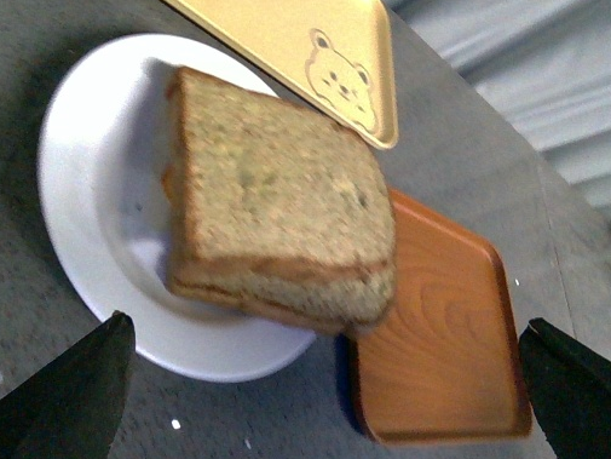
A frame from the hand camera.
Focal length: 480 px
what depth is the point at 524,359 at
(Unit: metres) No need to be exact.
about 0.10 metres

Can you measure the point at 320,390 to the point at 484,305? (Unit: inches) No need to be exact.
about 12 inches

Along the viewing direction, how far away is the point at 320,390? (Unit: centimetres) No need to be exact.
about 32 centimetres

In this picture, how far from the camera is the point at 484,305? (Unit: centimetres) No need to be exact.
about 55 centimetres

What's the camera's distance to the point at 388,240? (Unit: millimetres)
about 299 millimetres

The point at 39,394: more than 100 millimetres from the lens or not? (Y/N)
N

